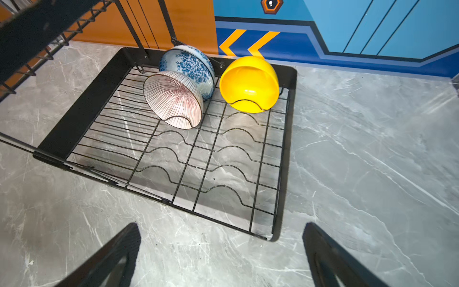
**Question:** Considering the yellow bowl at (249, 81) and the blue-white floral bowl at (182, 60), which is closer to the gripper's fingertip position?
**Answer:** The yellow bowl.

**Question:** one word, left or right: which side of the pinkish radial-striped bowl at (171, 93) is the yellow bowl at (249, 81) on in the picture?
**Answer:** Right.

